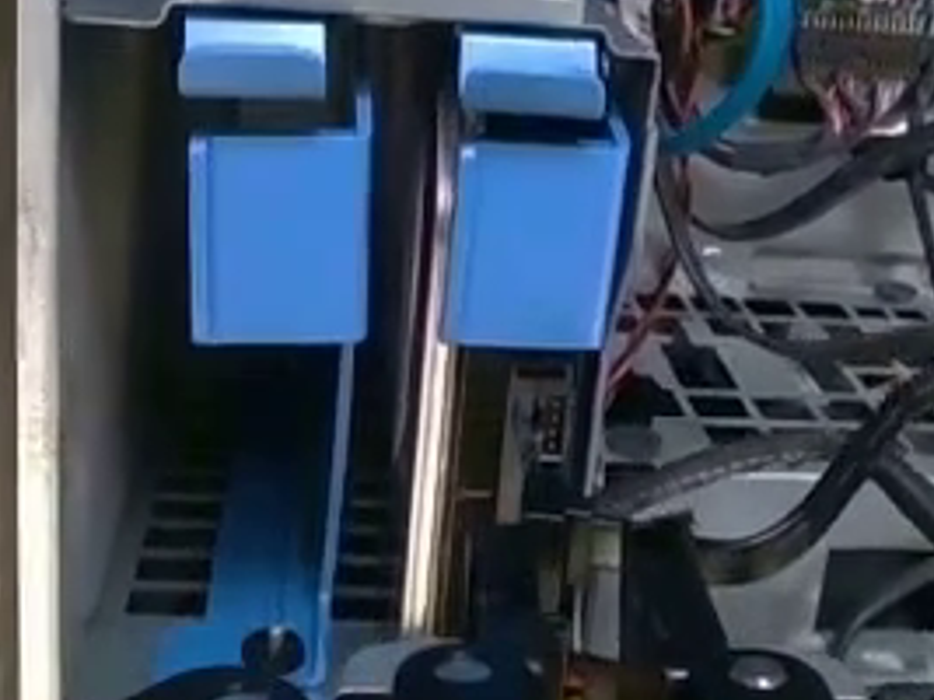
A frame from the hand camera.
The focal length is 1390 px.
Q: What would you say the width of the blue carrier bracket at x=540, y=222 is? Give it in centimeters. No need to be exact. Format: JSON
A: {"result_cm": 2}
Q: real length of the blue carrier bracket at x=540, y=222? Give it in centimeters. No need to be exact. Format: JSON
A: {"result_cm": 4}
